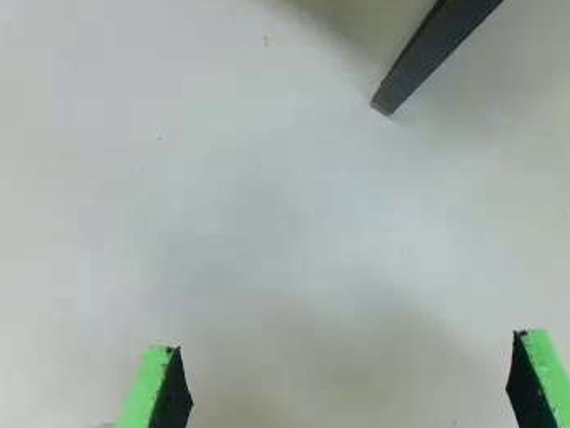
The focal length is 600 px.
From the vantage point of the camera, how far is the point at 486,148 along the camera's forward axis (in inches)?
10.22

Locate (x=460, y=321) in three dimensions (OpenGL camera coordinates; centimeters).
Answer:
(7.8, -4.9, -25.2)

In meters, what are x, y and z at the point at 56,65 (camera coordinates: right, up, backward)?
(-0.105, 0.067, -0.251)

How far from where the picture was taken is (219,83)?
0.836ft

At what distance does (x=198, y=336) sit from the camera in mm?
246

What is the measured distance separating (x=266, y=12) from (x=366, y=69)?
53 mm

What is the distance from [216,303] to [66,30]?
0.467 feet

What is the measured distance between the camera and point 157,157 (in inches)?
9.87

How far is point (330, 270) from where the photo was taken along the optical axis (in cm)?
25.1

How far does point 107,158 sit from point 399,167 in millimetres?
128

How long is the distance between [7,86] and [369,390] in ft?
0.70

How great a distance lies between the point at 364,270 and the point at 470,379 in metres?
0.07

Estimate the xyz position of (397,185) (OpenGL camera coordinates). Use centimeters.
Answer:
(4.9, 1.3, -25.6)

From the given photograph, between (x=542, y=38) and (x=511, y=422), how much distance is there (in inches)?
7.38

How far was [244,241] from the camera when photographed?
0.820 feet

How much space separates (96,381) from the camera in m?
0.24

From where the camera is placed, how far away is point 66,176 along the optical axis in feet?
0.81

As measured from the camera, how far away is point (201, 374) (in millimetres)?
244
